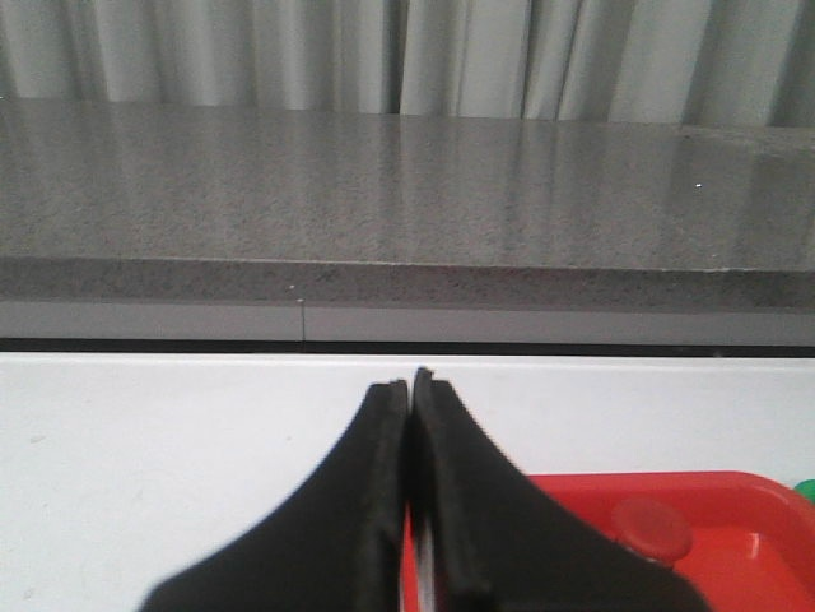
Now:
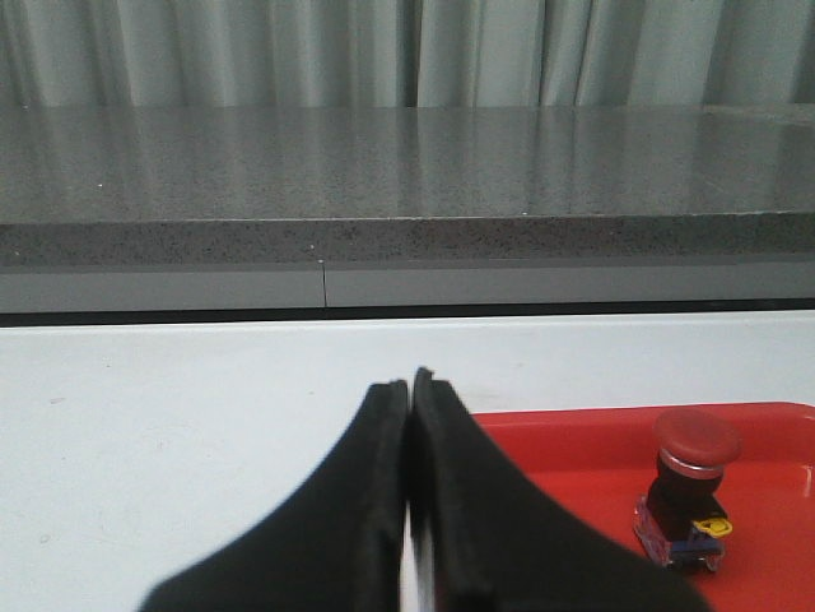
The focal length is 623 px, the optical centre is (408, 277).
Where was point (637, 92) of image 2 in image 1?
[618, 109]
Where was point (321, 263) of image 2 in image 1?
[300, 301]
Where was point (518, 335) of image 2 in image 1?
[491, 379]
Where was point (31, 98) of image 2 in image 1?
[6, 90]
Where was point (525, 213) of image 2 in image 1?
[501, 261]
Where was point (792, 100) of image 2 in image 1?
[770, 121]
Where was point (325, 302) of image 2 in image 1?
[303, 336]
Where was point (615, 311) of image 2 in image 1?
[585, 353]
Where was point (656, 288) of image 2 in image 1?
[625, 333]
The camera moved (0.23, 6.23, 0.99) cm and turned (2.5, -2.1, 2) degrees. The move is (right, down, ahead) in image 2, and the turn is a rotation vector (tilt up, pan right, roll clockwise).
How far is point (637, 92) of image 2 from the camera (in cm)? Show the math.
Match in image 1: (618, 109)
Lens distortion: small
With the camera's turn undone = (618, 109) rotated by (-2.5, 2.1, -2) degrees = (636, 128)
Disparity in y = 128 - 92 = 36 px
Pixels from centre = 128 - 277 = -149 px
Depth = (focal length * move down - pixels from centre * move ahead) / disparity = (623 * 6.23 - (-149) * 0.99) / 36 = (3881.29 - (-147.51)) / 36 = 4028.8 / 36 = 111.9 cm
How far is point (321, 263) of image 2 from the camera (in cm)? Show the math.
Match in image 1: (300, 301)
Lens distortion: small
With the camera's turn undone = (300, 301) rotated by (-2.5, 2.1, -2) degrees = (324, 331)
Disparity in y = 331 - 263 = 68 px
Pixels from centre = 331 - 277 = 54 px
Depth = (focal length * move down - pixels from centre * move ahead) / disparity = (623 * 6.23 - 54 * 0.99) / 68 = (3881.29 - 53.46) / 68 = 3827.83 / 68 = 56.3 cm
